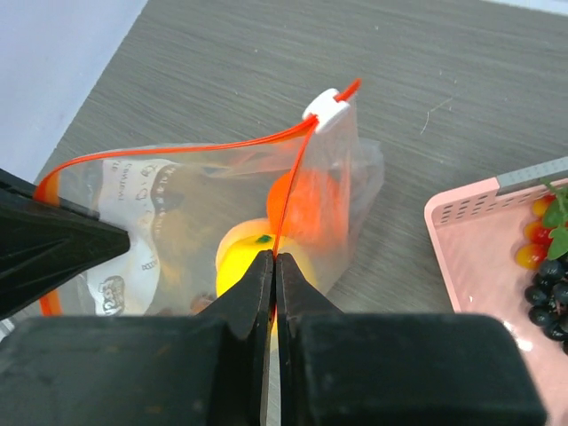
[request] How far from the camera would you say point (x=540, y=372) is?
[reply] 12.4 in or so.
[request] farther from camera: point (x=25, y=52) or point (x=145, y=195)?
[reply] Point (x=25, y=52) is more distant.
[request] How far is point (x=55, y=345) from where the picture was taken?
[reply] It's about 1.3 in away.
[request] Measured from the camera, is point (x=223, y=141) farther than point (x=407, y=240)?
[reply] Yes.
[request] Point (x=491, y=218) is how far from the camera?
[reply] Its depth is about 14.1 in.
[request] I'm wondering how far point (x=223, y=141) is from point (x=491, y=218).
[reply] About 13.7 in, straight-line.
